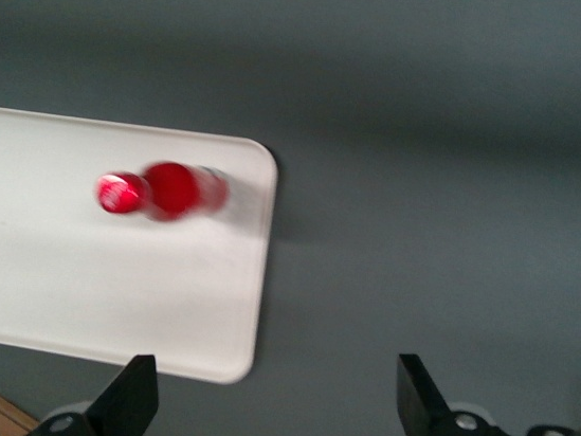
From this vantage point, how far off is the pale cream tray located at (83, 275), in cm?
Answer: Close to 46.3cm.
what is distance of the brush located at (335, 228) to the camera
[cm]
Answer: I don't see the brush anywhere in the frame.
